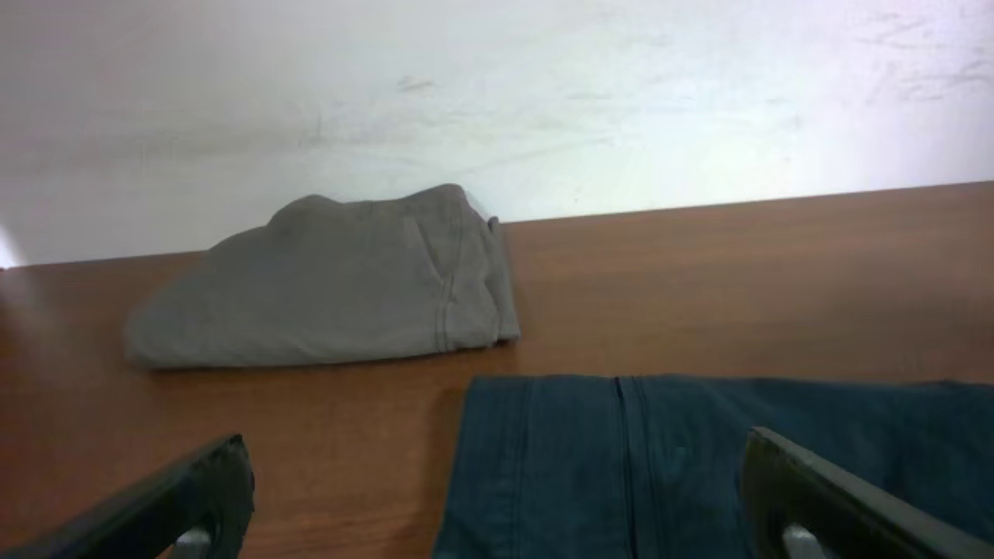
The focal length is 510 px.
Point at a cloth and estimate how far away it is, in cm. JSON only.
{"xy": [364, 280], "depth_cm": 46.2}
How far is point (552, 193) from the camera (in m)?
0.622
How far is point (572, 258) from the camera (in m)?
0.542
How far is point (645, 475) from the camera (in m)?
0.271
